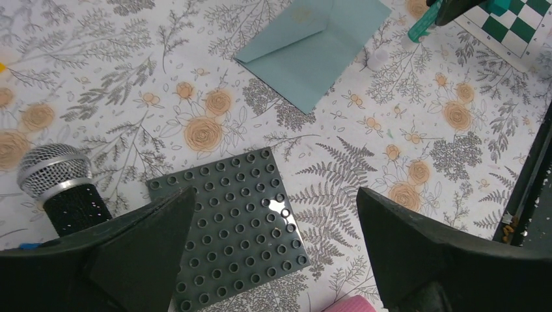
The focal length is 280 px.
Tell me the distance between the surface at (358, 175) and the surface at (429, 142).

10.9 centimeters

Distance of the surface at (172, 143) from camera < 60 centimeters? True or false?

true

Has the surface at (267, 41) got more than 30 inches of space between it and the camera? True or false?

false

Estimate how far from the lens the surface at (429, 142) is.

34.9 centimeters

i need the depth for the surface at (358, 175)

31.9 centimeters

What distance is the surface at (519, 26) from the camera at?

43.7 centimeters

